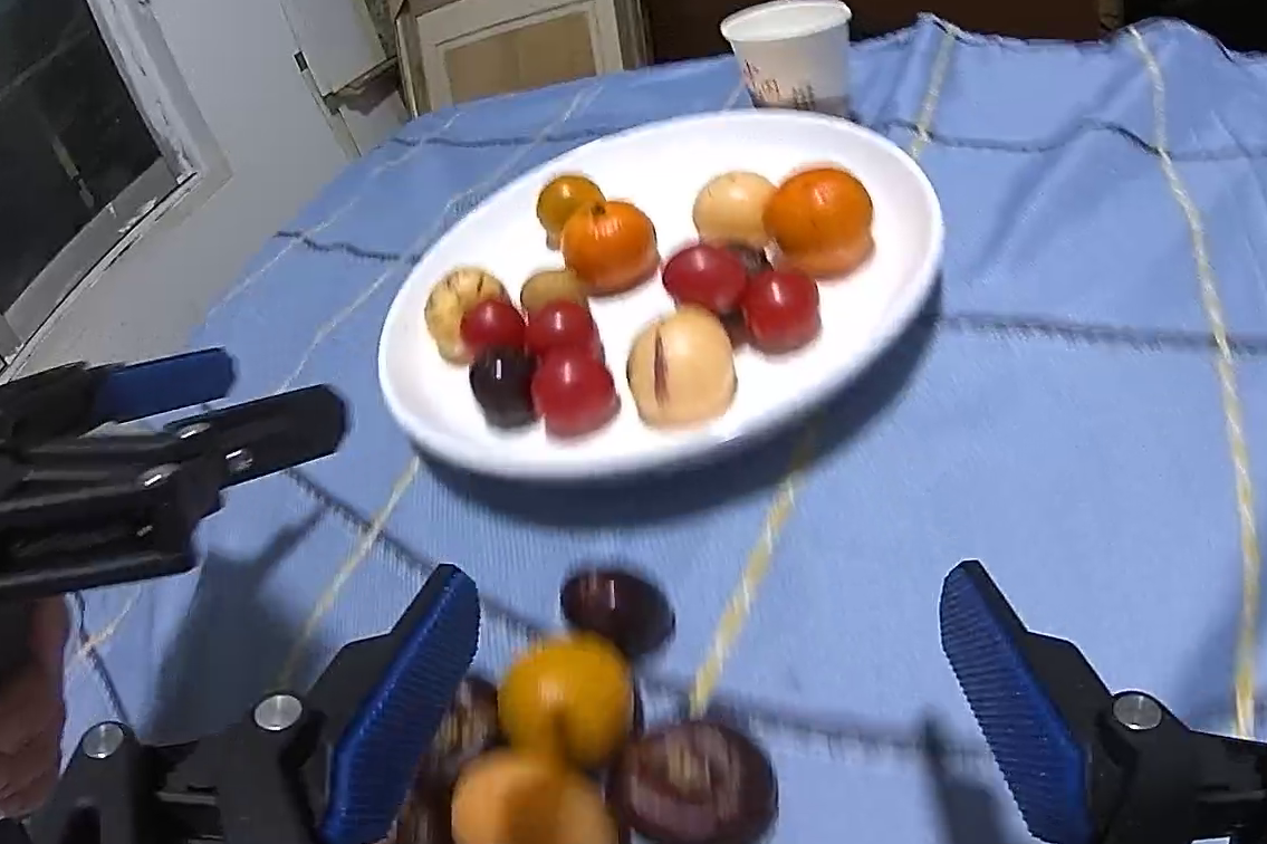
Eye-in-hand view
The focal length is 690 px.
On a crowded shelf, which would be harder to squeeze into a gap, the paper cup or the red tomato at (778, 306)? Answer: the paper cup
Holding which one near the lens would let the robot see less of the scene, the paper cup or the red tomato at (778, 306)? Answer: the paper cup
